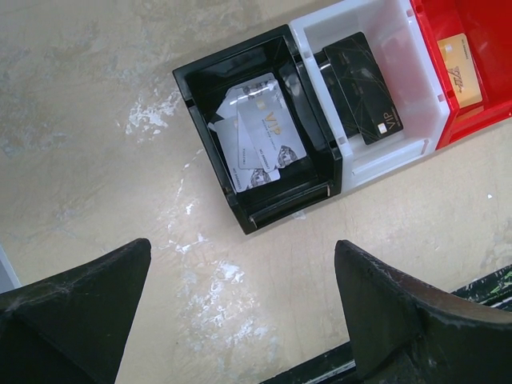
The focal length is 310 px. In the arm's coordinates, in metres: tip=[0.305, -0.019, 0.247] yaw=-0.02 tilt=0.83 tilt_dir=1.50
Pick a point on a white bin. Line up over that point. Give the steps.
White bin: pixel (388, 24)
Going straight down, the gripper lands at: (241, 218)
Gap right in the image ≈ 0.156 m
Gap up in the image ≈ 0.205 m
Image right, in the arm's axes = (cos(yaw), sin(yaw)) = (cos(-0.02), sin(-0.02)) = (1.000, -0.020)
Image up, in the arm's axes = (-sin(yaw), cos(yaw)) = (0.020, 1.000)
Move = gap right · image right + gap up · image up = 0.156 · (1.000, -0.020) + 0.205 · (0.020, 1.000) = (0.160, 0.202) m
Target = tip + move = (0.305, -0.019) + (0.160, 0.202) = (0.465, 0.183) m
Distance to move = √(0.160² + 0.202²) = 0.258 m
Lined up to begin with (within 0.02 m)? 0.258 ≥ 0.02, so no
